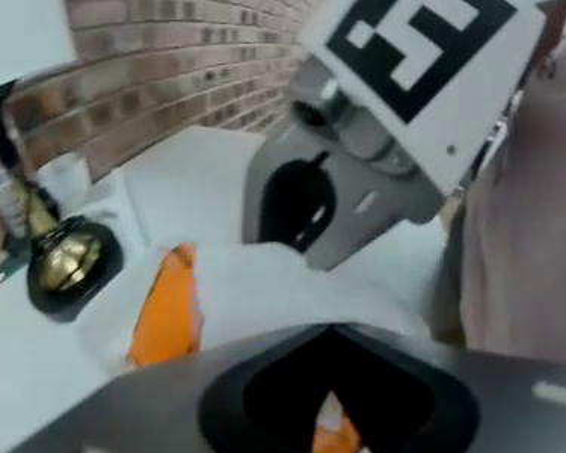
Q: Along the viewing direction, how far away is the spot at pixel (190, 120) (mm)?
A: 557
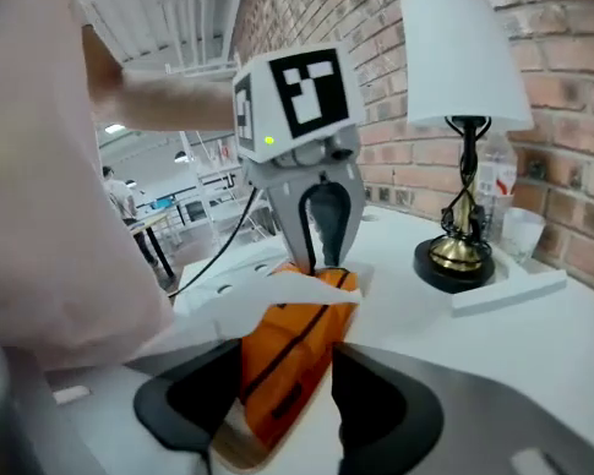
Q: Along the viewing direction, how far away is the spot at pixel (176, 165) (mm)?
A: 3544
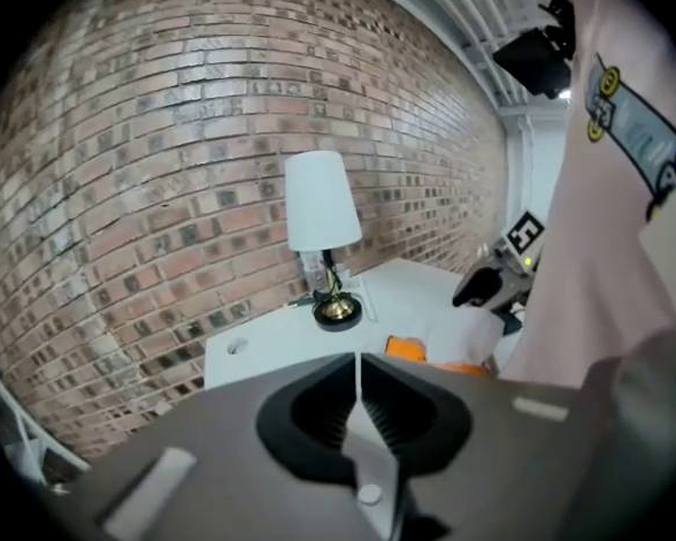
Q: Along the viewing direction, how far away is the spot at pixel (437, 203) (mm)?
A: 874
